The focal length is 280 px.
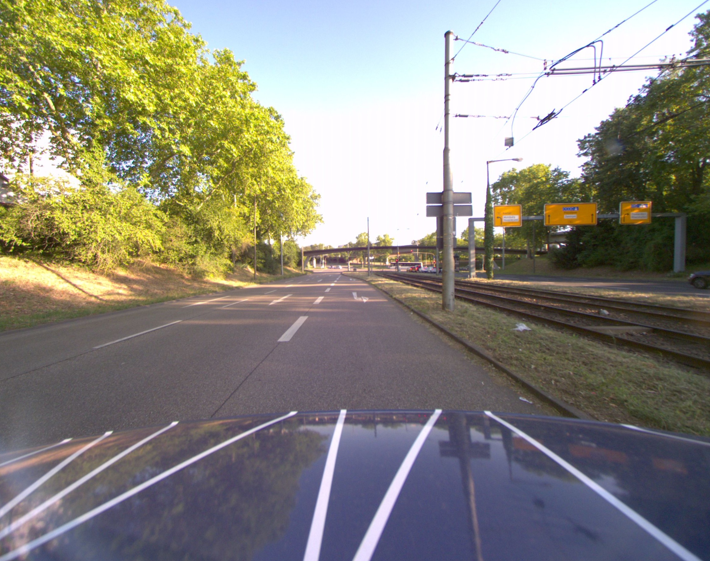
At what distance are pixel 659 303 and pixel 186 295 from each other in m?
21.7

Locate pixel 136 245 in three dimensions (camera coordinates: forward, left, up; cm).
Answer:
(1726, 1402, 221)

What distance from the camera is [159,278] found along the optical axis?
19.2 m

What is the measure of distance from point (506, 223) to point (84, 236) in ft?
102

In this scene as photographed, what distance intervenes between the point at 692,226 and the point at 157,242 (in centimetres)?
4484

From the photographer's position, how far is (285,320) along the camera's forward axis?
8896mm

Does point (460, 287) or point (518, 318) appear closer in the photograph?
point (518, 318)

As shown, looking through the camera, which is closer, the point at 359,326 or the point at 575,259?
the point at 359,326

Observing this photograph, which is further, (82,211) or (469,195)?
(82,211)

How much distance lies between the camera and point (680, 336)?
669cm

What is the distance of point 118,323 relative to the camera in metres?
9.13

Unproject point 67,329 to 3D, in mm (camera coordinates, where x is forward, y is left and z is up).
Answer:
(8390, 8936, -1510)

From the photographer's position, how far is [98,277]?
1497 cm

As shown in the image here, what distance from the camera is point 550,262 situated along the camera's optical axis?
145ft

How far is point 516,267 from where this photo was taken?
180 feet

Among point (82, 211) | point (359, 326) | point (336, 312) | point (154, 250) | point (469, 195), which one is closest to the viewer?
point (359, 326)

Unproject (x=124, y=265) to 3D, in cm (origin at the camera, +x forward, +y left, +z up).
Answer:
(1547, 1326, 86)

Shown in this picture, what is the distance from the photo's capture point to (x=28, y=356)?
564cm

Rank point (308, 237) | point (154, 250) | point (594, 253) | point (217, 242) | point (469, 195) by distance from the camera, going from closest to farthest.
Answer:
point (469, 195) < point (154, 250) < point (217, 242) < point (594, 253) < point (308, 237)

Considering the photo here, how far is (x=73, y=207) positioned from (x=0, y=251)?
6.30 m

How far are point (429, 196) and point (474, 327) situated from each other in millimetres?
3945

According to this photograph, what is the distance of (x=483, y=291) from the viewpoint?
17.2 meters

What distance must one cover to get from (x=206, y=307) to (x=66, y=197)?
1024cm
